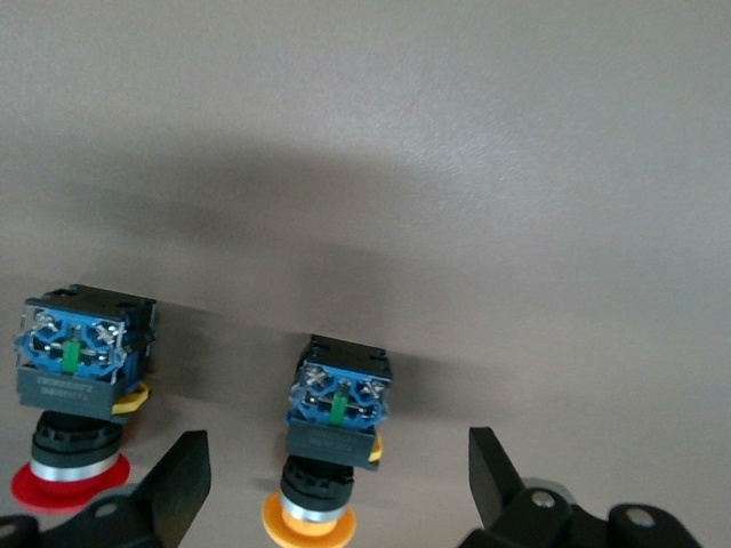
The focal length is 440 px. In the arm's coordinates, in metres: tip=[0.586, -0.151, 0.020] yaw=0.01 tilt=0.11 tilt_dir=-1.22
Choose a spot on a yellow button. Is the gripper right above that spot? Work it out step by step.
Yellow button: pixel (331, 440)
Where the gripper would land: (339, 430)
Error right in the image ≈ -0.003 m
Error up in the image ≈ -0.005 m
Image right, in the arm's axes = (cos(yaw), sin(yaw)) = (cos(0.01), sin(0.01)) = (1.000, 0.010)
Image up, in the arm's axes = (-sin(yaw), cos(yaw)) = (-0.010, 1.000)
Move = error right * image right + error up * image up = -0.003 * (1.000, 0.010) + (-0.005) * (-0.010, 1.000) = (-0.003, -0.005) m
Goal = tip + move = (0.586, -0.151) + (-0.003, -0.005) = (0.583, -0.156) m
Length of the move = sqrt((-0.003)^2 + (-0.005)^2) = 0.006 m
Lined up (within 0.02 m)? 0.006 < 0.02, so yes
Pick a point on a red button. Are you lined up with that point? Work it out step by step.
Red button: pixel (69, 440)
Where the gripper would land: (339, 430)
Error right in the image ≈ -0.100 m
Error up in the image ≈ 0.000 m
Image right, in the arm's axes = (cos(yaw), sin(yaw)) = (cos(0.01), sin(0.01)) = (1.000, 0.010)
Image up, in the arm's axes = (-sin(yaw), cos(yaw)) = (-0.010, 1.000)
Move = error right * image right + error up * image up = -0.100 * (1.000, 0.010) + 0.000 * (-0.010, 1.000) = (-0.100, -0.001) m
Goal = tip + move = (0.586, -0.151) + (-0.100, -0.001) = (0.486, -0.152) m
Length of the move = sqrt((-0.100)^2 + (-0.001)^2) = 0.100 m
Lined up (within 0.02 m)? 0.100 >= 0.02, so no
